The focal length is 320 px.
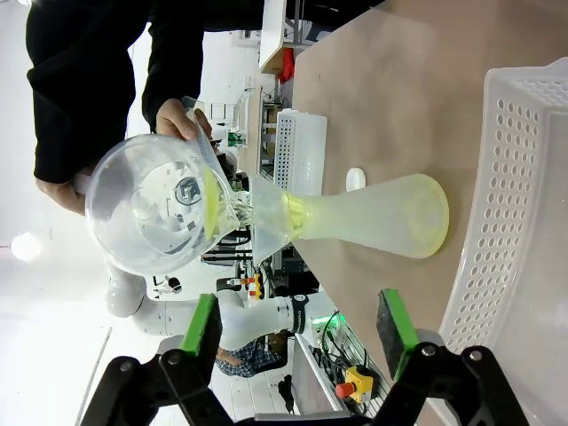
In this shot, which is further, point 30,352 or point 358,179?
point 30,352

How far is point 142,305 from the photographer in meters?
0.836

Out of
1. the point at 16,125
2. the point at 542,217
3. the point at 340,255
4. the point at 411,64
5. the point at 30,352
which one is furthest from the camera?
the point at 16,125

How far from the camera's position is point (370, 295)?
1.724 ft

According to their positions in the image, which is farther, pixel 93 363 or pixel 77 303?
pixel 77 303

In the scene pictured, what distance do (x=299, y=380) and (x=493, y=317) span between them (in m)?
1.147

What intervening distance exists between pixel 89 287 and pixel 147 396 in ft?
15.623

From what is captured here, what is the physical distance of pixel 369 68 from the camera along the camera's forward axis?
1.650 feet

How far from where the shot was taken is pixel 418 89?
15.06 inches

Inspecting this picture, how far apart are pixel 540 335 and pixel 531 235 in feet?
0.298

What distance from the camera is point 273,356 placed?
2.651 metres

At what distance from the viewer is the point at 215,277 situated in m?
4.348

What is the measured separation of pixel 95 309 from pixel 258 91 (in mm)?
3451

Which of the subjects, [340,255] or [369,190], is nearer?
[369,190]

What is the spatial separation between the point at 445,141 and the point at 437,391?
32.4cm

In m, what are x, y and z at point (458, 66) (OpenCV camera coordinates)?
(0.198, -0.175, 0.302)

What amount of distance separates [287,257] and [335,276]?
59.90 inches

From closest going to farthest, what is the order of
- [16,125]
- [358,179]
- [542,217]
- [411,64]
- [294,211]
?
1. [542,217]
2. [294,211]
3. [411,64]
4. [358,179]
5. [16,125]

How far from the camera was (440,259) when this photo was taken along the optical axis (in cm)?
35.5

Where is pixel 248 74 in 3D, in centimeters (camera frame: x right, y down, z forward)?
(-52.7, -208.4, 428.8)

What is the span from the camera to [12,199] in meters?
3.504

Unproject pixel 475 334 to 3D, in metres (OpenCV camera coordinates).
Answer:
(0.177, 0.108, 0.250)

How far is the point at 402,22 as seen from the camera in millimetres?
395
